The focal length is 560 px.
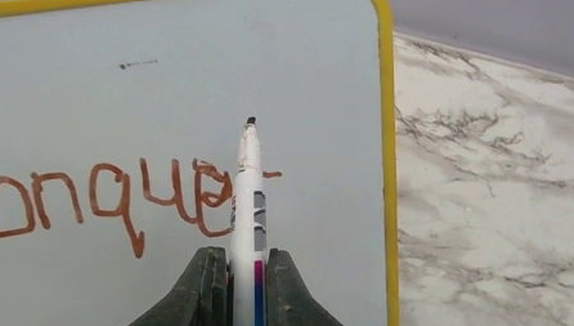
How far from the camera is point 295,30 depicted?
235mm

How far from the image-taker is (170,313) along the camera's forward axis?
0.308 feet

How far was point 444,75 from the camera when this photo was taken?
1.787 feet

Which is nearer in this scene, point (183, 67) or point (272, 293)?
point (272, 293)

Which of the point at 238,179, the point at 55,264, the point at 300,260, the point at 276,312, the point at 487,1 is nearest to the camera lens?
the point at 276,312

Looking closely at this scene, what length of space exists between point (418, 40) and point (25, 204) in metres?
0.442

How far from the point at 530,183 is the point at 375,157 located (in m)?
0.275

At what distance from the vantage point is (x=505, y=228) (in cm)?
44.8

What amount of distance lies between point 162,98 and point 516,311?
0.313 meters

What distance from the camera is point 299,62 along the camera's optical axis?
239 millimetres

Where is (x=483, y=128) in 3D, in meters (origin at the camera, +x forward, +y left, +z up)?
(0.508, -0.176, 0.031)

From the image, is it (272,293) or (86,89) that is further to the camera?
(86,89)

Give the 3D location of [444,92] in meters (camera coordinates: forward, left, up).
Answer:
(0.531, -0.148, 0.066)

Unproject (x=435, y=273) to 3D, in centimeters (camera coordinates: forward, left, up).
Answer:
(42.1, -11.2, -8.4)

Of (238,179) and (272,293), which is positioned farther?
(238,179)

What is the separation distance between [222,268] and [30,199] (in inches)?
5.54

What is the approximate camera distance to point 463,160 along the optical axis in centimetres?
48.6

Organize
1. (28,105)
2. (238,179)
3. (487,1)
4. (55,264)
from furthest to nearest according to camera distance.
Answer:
(487,1)
(55,264)
(28,105)
(238,179)

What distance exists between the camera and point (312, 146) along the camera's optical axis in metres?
0.249

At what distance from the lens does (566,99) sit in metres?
0.534

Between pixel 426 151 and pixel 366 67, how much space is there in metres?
0.260

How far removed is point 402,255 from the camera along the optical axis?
0.429 metres

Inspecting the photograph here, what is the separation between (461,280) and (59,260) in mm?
296
